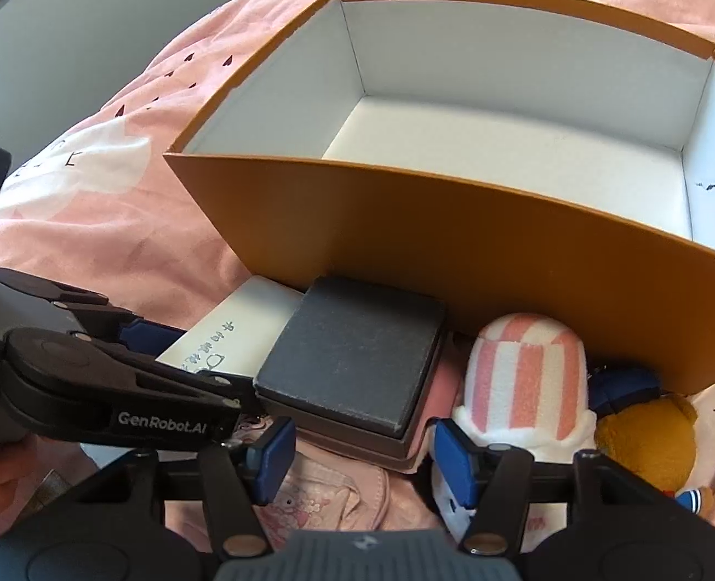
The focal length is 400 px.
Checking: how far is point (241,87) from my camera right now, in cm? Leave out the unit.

20.6

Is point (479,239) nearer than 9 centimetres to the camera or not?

no

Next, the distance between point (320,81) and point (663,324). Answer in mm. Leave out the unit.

261

